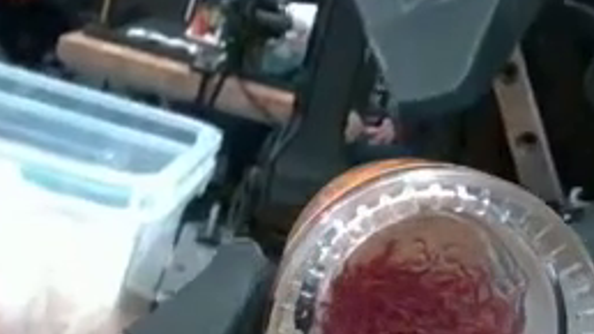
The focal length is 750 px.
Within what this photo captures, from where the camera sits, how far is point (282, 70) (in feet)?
5.699

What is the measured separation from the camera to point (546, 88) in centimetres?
18.9

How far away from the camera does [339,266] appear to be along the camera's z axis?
8.7 centimetres

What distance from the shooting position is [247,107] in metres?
1.687

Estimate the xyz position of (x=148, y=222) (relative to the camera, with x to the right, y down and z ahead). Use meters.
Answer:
(-0.087, 0.032, 0.448)

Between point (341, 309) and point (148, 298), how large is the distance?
512mm

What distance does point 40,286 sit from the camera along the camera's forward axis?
1.467 feet

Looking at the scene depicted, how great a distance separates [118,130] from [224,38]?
3.887 feet

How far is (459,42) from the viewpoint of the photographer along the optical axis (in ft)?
0.448

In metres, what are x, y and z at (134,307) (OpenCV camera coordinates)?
(-0.113, 0.098, 0.535)

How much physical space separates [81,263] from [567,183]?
0.327 m

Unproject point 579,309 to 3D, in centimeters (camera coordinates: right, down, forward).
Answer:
(3.3, 1.7, 8.6)

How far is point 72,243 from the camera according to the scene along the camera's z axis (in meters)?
0.448

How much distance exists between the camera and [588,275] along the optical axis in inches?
3.47

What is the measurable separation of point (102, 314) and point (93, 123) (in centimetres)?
20.0

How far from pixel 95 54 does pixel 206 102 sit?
1.048 ft

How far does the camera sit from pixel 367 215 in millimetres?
87

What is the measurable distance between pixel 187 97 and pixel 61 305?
1.329 meters
